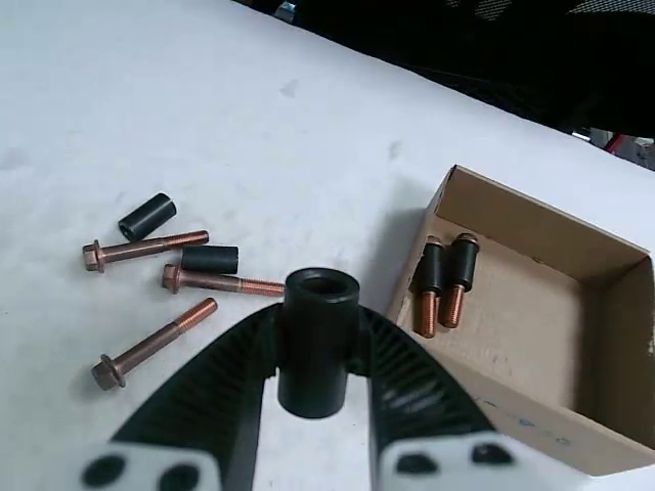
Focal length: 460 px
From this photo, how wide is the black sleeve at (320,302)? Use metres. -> 0.021
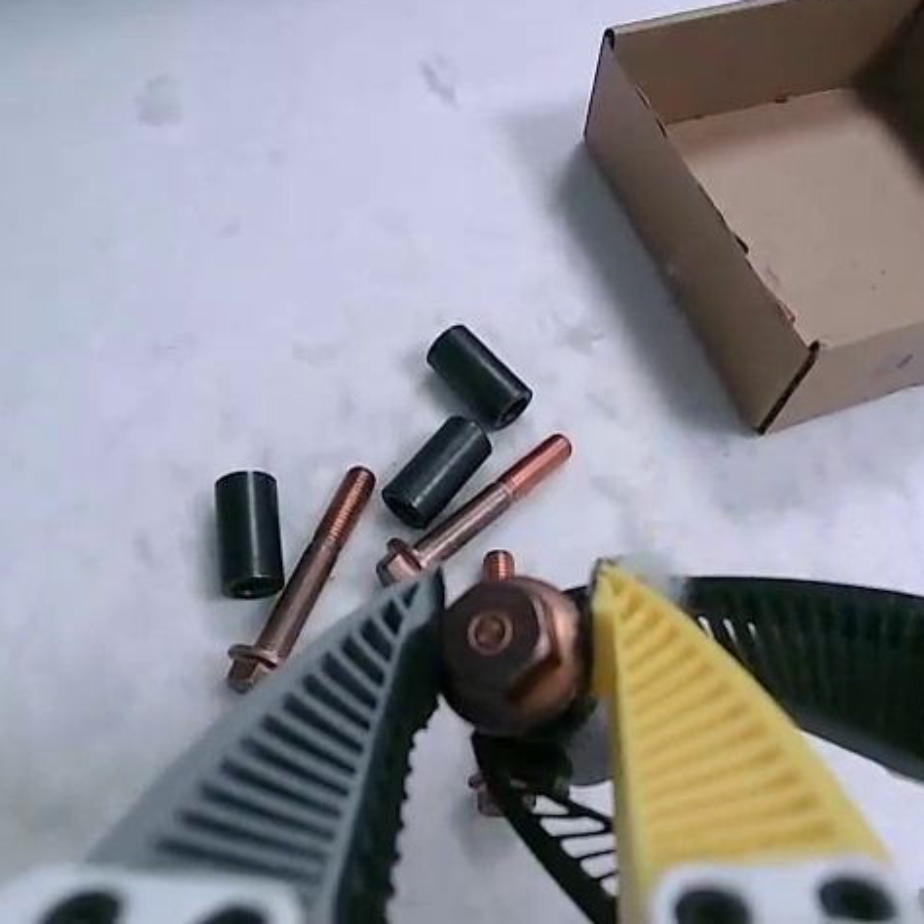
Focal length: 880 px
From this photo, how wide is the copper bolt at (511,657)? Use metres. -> 0.019
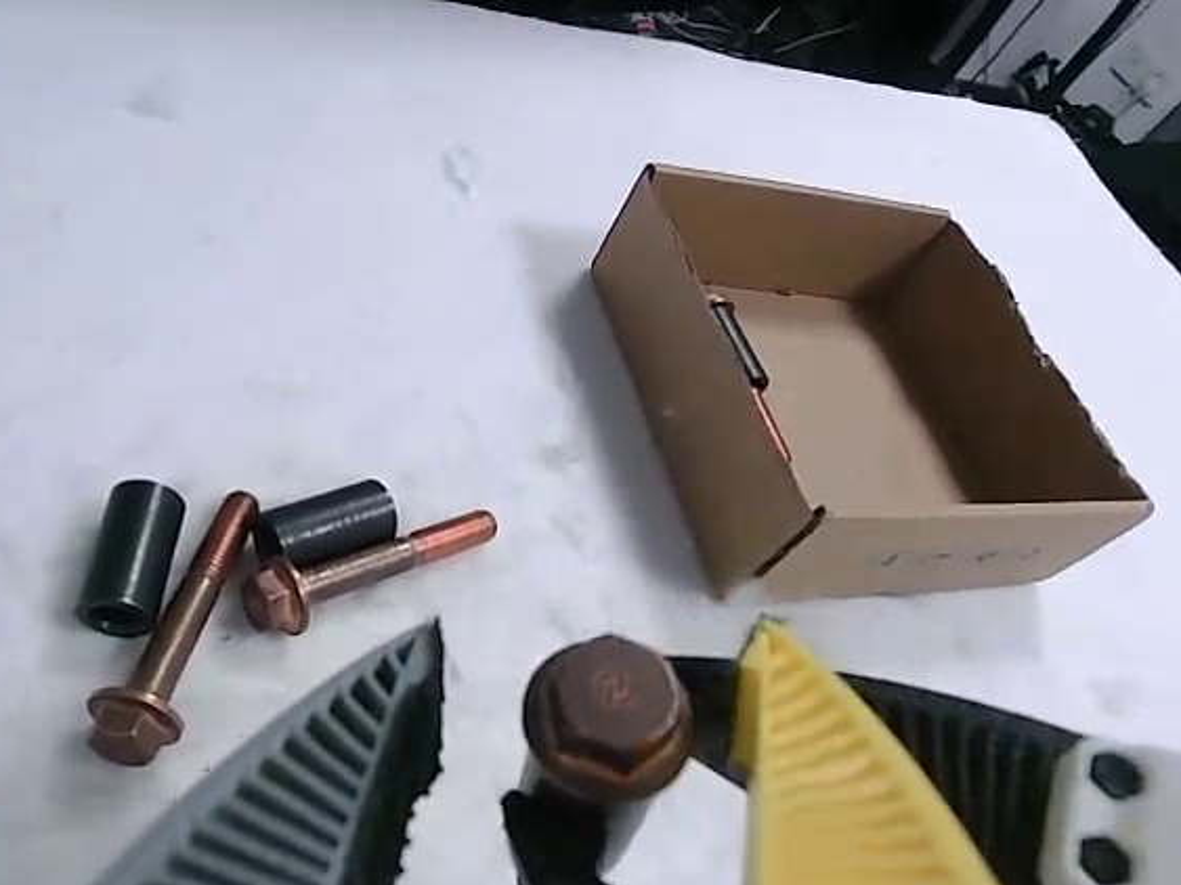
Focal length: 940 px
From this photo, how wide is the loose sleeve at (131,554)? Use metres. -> 0.017
